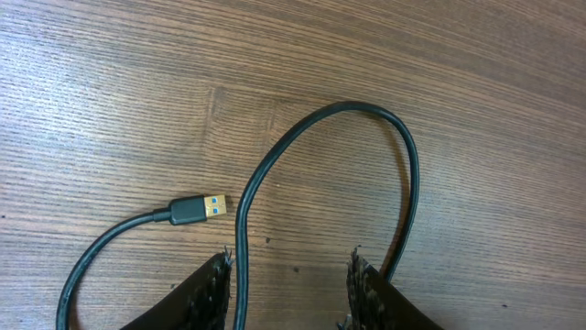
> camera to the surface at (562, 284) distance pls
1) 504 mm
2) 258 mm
2)
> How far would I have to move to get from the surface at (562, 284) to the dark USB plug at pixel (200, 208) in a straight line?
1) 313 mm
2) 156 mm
1)
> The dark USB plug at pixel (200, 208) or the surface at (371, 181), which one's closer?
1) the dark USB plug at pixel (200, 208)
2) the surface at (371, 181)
1)
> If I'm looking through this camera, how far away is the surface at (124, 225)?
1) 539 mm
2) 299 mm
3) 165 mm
3)
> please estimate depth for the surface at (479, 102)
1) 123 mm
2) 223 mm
2)
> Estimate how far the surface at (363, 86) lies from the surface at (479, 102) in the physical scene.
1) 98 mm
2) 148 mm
1)
